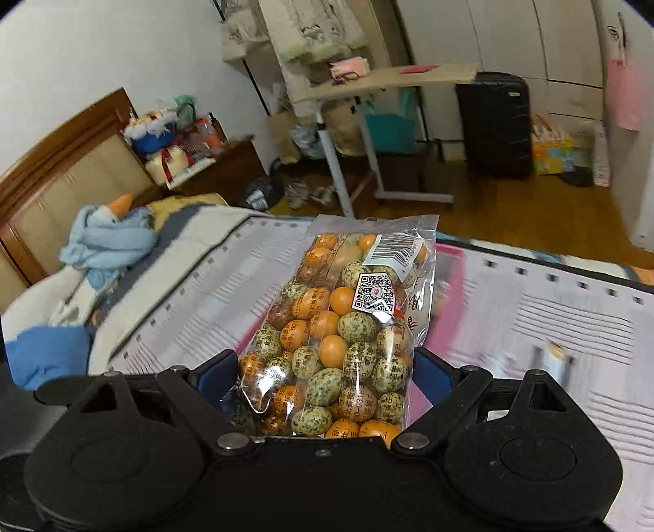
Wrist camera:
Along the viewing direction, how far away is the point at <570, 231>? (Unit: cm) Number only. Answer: 92.1
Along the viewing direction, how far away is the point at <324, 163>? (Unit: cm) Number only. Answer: 175.0
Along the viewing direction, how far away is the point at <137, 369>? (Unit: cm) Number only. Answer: 53.4
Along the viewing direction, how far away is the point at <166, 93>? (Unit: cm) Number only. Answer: 117.5
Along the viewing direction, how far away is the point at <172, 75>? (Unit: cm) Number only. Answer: 116.4
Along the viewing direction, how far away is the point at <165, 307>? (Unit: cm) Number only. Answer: 65.3
